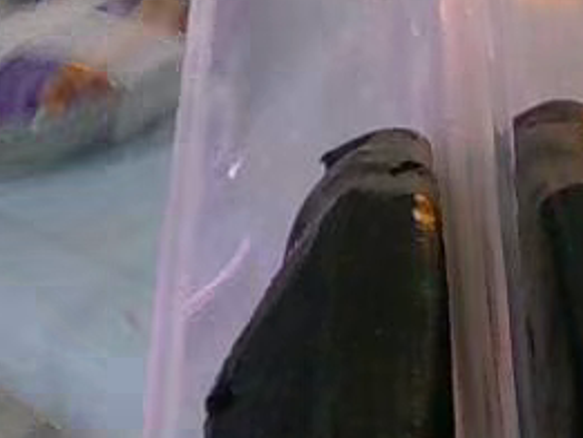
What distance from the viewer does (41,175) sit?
1.196ft

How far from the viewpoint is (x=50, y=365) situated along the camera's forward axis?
27.0cm

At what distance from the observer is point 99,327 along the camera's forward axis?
0.27 metres

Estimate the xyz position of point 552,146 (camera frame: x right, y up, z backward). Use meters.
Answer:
(0.024, 0.006, -0.081)

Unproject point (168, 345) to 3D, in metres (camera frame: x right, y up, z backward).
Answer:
(-0.027, -0.028, -0.218)

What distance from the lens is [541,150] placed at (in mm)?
81

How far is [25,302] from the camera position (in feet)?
0.98

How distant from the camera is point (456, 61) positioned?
0.306 ft

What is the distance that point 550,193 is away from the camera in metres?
0.07

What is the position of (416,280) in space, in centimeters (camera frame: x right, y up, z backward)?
(0.9, -0.4, -6.5)

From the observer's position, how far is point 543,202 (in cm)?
7.4

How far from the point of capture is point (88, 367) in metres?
0.26
